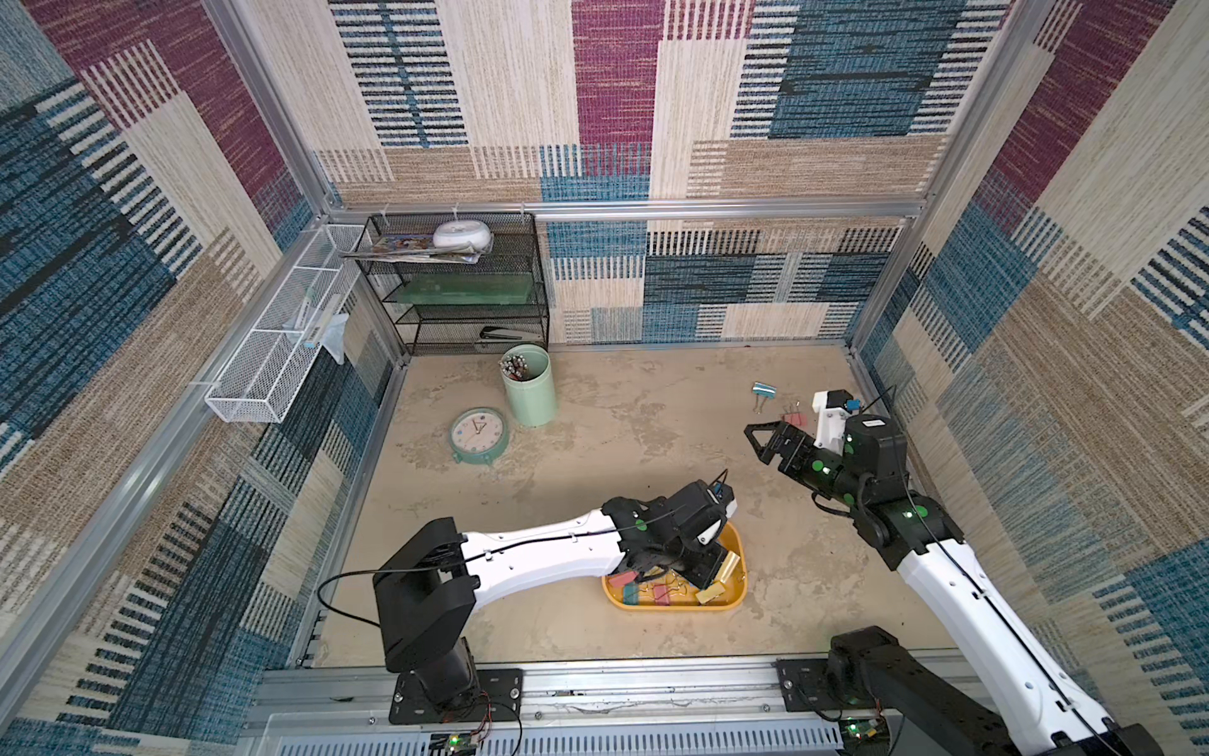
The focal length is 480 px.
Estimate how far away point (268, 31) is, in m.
0.729
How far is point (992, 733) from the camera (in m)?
0.479
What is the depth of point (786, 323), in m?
1.233
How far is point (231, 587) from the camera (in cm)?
71.5
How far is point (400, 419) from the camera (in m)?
1.095
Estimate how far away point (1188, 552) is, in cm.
55.3
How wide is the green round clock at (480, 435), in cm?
12.9
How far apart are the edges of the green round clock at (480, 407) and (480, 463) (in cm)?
13.0
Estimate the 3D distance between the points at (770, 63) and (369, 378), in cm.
103.3
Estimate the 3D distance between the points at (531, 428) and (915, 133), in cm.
94.1
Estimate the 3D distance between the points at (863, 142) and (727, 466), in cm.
66.7
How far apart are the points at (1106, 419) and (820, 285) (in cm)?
60.0
